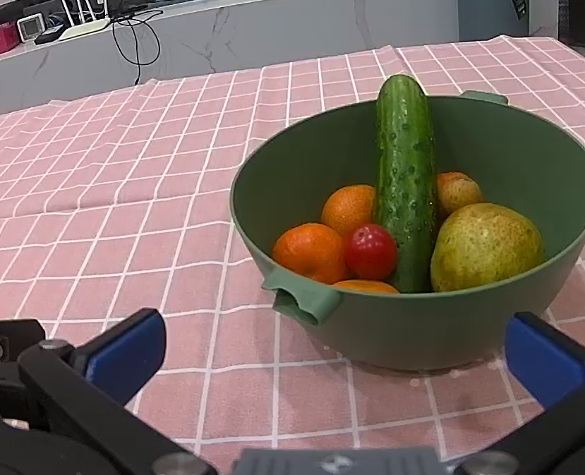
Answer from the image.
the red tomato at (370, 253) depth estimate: 26 cm
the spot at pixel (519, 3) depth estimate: 144 cm
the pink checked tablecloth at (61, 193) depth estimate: 48 cm
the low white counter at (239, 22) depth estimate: 170 cm
